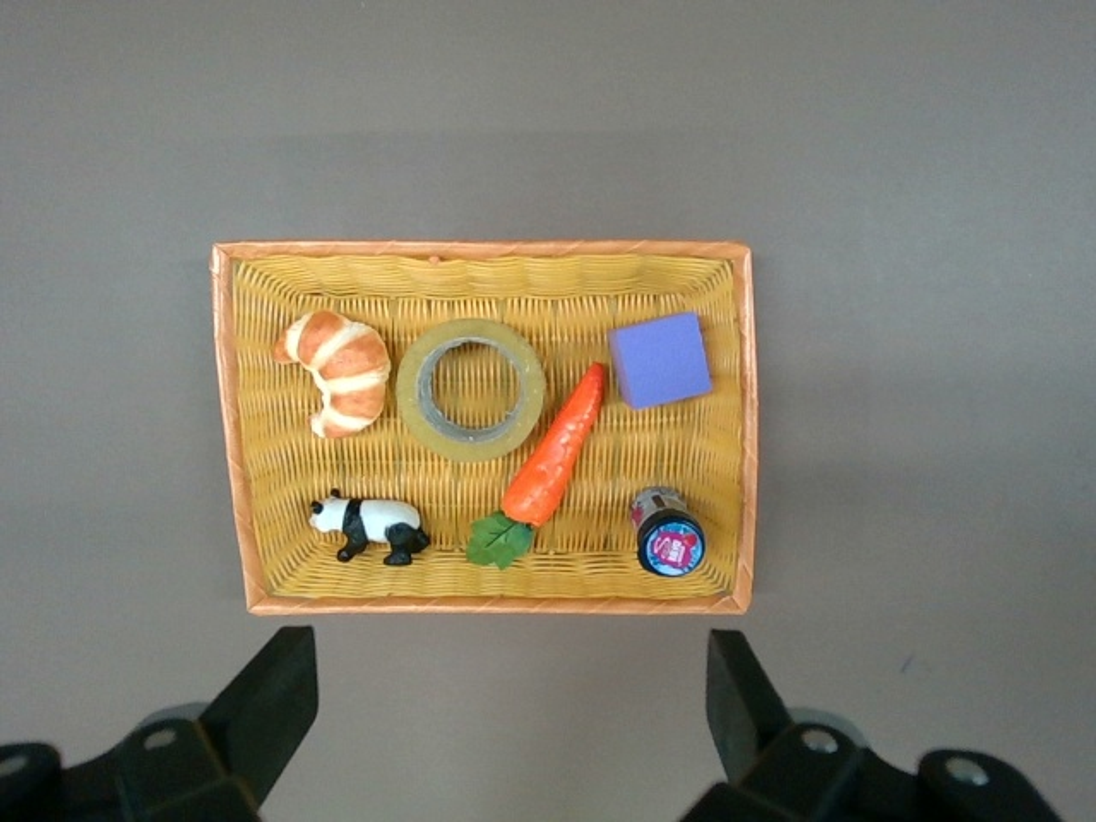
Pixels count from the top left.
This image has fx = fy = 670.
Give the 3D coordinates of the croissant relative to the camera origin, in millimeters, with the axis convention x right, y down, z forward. (-157, -47, 498)
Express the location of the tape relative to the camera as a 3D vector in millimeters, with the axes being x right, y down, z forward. (-69, 20, 509)
